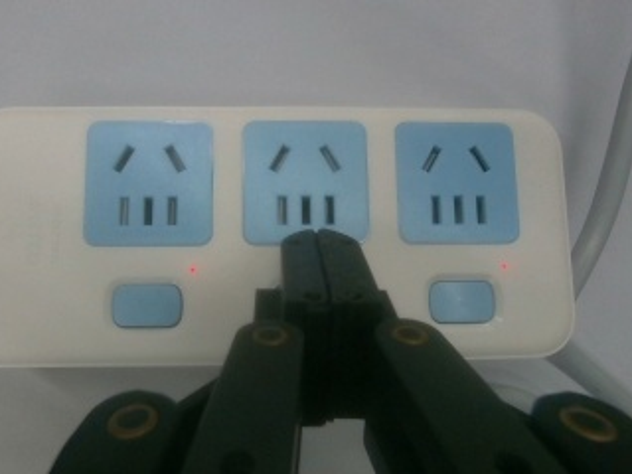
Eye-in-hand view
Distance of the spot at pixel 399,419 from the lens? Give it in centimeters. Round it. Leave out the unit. 6
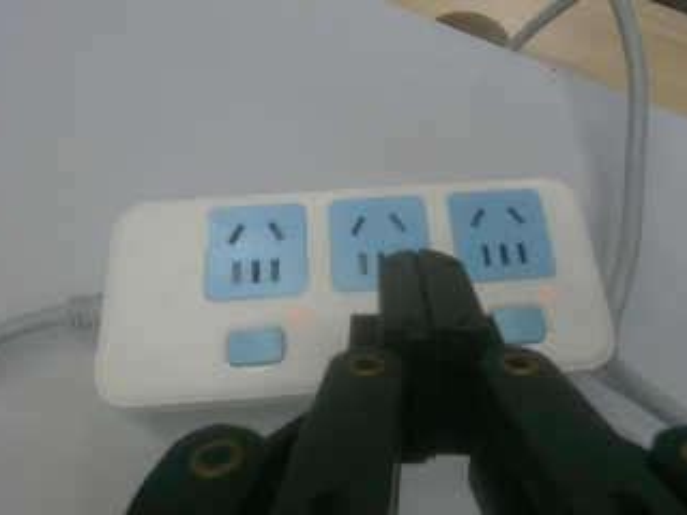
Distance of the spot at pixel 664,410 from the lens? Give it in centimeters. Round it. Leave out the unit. 16
